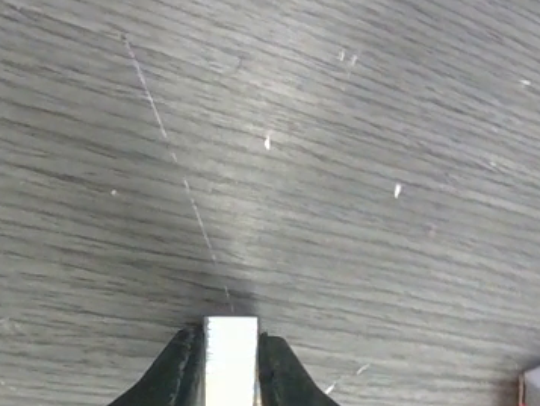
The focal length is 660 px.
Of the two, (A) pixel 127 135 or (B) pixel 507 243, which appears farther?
(B) pixel 507 243

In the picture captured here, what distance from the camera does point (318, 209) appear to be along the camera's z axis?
0.483 ft

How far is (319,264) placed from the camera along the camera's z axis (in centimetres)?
15.3

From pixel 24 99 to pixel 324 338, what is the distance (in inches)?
3.50

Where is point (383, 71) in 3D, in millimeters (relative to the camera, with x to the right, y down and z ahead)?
(23, -27, 140)

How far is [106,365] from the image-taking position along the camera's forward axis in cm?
14.4

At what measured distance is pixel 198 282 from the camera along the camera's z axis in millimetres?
144

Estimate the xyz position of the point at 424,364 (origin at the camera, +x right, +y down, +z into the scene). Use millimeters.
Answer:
(42, 44, 176)

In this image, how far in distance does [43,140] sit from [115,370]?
5.5 cm

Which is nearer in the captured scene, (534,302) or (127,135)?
(127,135)

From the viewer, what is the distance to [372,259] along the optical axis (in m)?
0.157

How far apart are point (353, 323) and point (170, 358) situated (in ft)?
0.189

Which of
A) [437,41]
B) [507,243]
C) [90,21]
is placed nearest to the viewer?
[90,21]

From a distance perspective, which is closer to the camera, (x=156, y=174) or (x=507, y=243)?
(x=156, y=174)

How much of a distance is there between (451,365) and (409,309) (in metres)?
0.026

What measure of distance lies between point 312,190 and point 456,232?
4.2 cm

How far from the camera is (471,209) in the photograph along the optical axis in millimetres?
161

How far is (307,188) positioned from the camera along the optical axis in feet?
0.473

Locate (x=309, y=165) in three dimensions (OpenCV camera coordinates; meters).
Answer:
(0.008, -0.008, 0.142)

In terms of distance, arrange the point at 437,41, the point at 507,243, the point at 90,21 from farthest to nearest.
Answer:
1. the point at 507,243
2. the point at 437,41
3. the point at 90,21

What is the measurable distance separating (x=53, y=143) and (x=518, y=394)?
0.488ft

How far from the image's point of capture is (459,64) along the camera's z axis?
0.145m

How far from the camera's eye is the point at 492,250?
16.9 cm
